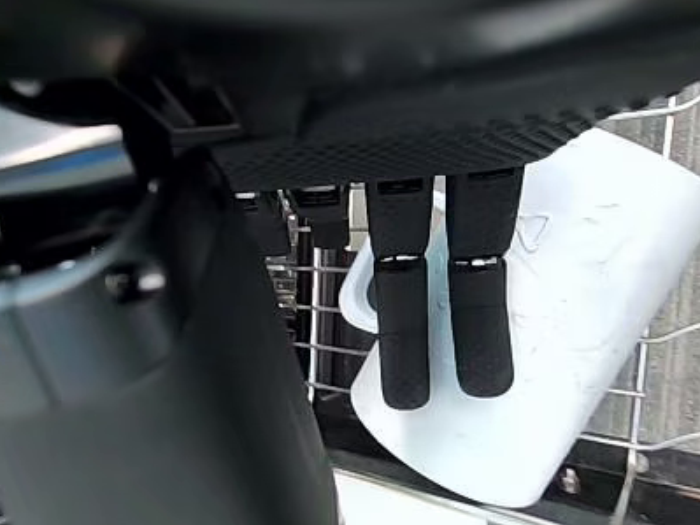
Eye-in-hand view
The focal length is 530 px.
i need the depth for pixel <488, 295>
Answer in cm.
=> Roughly 13.2cm.
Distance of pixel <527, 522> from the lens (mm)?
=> Depth: 174mm.
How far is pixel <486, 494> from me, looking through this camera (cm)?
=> Around 16.9cm.
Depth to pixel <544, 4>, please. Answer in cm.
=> It's about 4.7cm away.
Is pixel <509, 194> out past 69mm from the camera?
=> Yep
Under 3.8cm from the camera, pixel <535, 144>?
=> Nope
